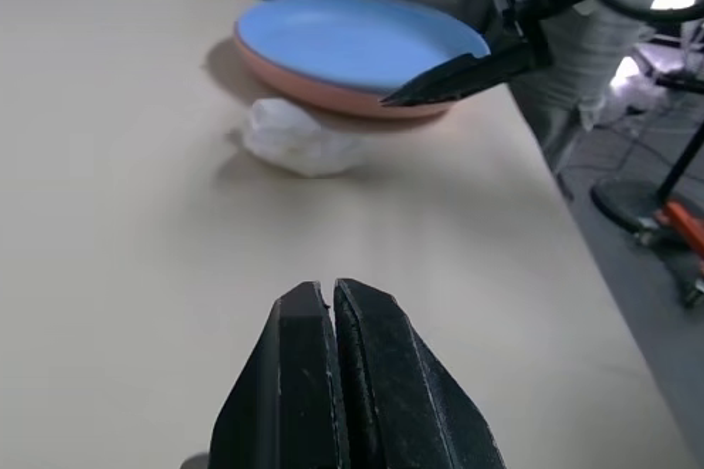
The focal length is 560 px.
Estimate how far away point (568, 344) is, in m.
0.241
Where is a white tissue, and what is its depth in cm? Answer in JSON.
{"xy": [283, 134], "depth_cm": 31.3}
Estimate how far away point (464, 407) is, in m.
0.068
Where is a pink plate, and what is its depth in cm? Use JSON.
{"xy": [330, 97], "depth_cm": 35.6}
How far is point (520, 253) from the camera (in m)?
0.286
